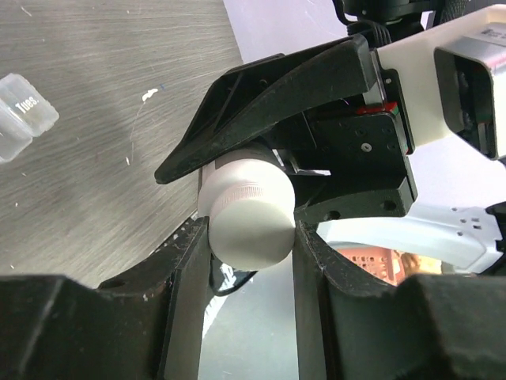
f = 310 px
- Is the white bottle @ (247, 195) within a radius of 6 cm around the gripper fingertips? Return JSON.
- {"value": true}
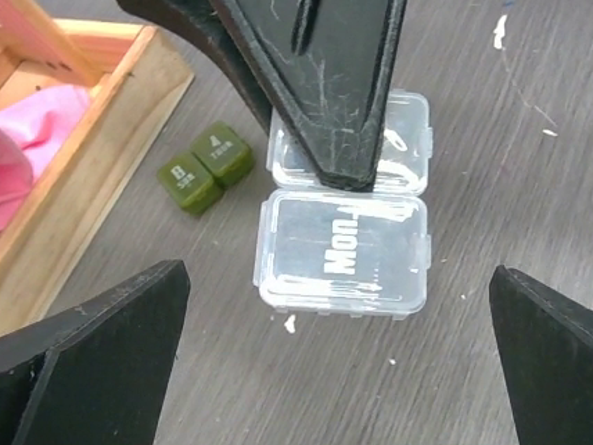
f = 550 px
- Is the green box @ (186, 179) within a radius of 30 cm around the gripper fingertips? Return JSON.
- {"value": true}
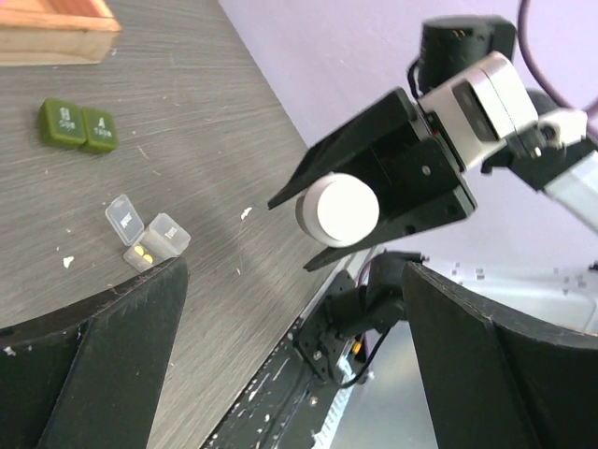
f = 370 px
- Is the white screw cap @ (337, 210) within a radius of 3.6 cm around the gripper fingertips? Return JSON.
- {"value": false}
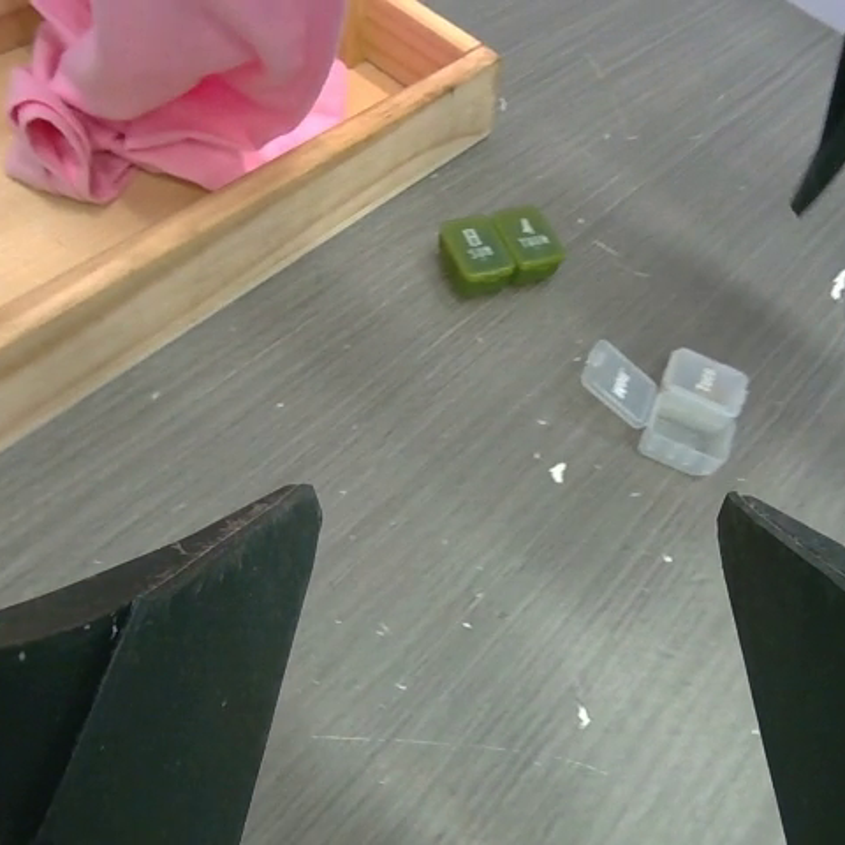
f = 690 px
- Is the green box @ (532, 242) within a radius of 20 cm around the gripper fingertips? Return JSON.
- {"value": false}
